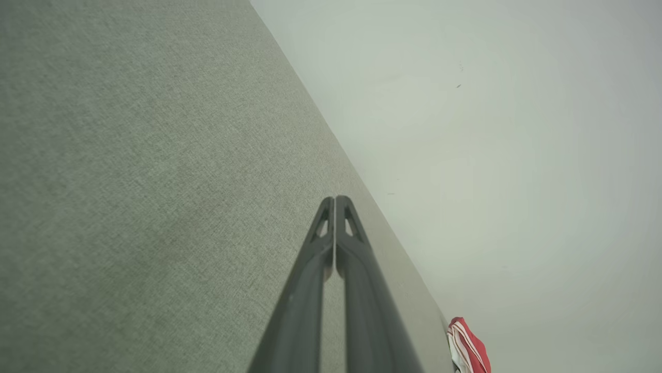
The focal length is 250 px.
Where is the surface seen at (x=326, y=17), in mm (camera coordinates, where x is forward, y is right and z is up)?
(510, -13, 371)

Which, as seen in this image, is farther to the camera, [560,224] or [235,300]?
[560,224]

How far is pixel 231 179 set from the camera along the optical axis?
212 mm

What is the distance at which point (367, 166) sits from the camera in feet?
2.167

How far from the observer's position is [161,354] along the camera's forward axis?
13.0 centimetres

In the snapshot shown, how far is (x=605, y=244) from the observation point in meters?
0.613

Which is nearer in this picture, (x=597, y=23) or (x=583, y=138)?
(x=597, y=23)

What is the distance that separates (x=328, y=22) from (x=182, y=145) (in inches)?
18.69

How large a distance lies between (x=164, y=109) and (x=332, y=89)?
0.452 m

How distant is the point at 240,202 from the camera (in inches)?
8.30

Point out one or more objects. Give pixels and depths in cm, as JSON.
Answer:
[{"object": "garment", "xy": [467, 348], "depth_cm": 59.5}]

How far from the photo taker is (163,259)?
148mm

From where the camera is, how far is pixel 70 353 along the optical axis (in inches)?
4.01

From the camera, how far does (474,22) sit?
0.486 m

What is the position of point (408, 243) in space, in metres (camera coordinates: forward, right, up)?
(0.764, 0.232, -0.140)

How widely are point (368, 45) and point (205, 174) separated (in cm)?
48.5
